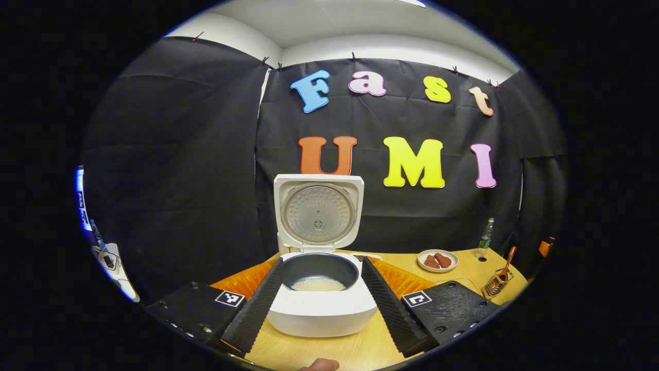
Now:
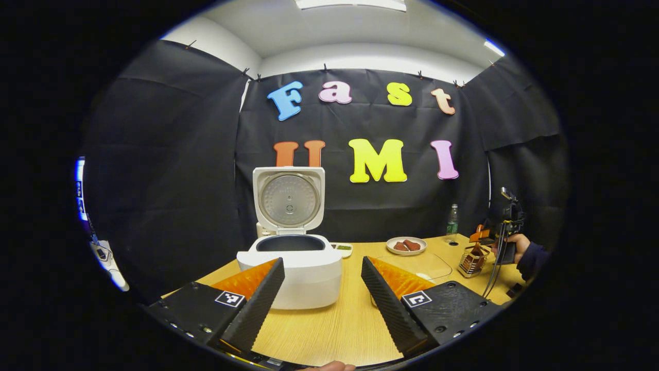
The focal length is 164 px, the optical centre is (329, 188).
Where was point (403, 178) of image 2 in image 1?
[441, 184]
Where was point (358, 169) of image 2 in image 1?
[393, 171]
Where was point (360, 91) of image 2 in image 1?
[394, 83]
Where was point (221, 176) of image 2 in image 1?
[239, 174]
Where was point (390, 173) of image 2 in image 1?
[427, 178]
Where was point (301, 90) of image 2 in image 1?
[328, 80]
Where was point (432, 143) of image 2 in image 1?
[472, 146]
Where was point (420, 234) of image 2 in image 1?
[451, 246]
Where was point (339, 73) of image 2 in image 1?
[369, 63]
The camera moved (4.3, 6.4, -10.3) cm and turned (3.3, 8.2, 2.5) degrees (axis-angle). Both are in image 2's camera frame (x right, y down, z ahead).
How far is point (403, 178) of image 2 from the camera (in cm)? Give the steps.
Same point in image 1: (441, 184)
Lens distortion: too large to triangulate
Estimated depth: about 93.0 cm
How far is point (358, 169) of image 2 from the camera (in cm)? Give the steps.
Same point in image 1: (393, 171)
Lens distortion: small
Corrected for the turn = (393, 171) rotated by (-3.3, -8.2, -2.5) degrees = (366, 179)
Disparity in y = 179 - 169 = 10 px
Pixels from centre = 179 - 188 = -9 px
Depth = (focal length * move down - pixels from centre * move ahead) / disparity = (164 * 6.4 - (-9) * (-10.3)) / 10 = (1049.6 - 92.7) / 10 = 956.9 / 10 = 95.7 cm
